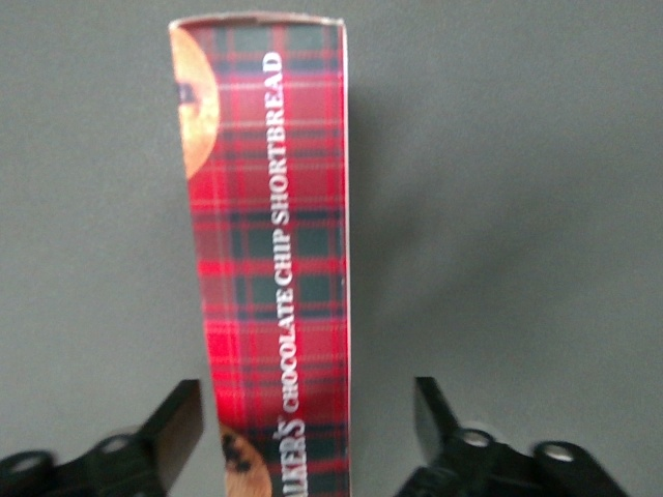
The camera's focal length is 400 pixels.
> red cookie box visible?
yes
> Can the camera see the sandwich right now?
no
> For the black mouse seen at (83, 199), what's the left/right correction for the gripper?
The camera can't see the black mouse from here.
